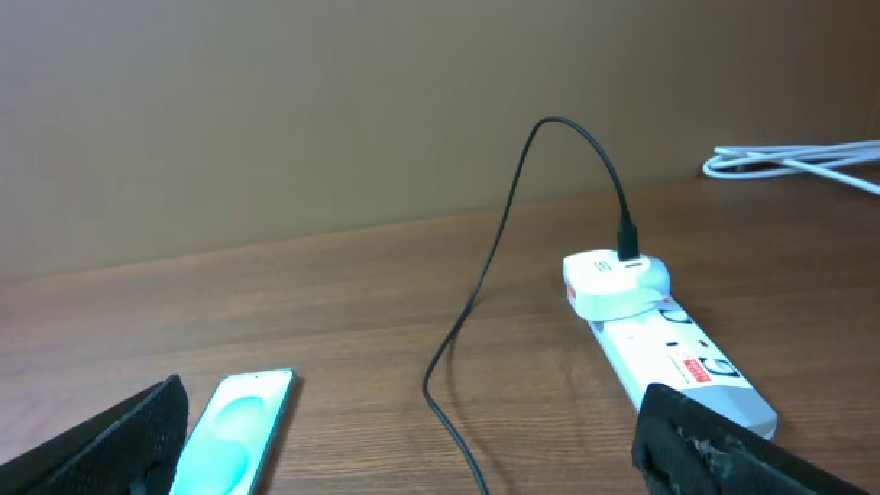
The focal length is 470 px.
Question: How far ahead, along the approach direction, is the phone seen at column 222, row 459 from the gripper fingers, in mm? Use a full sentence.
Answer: The approach depth from the fingertips to the phone seen at column 222, row 459 is about 155 millimetres.

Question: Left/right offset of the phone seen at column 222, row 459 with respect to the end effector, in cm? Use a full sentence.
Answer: To line the gripper up with the phone seen at column 222, row 459, it needs to move 13.2 centimetres to the left.

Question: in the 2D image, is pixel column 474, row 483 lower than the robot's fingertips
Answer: Yes.

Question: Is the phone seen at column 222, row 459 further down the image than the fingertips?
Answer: Yes.

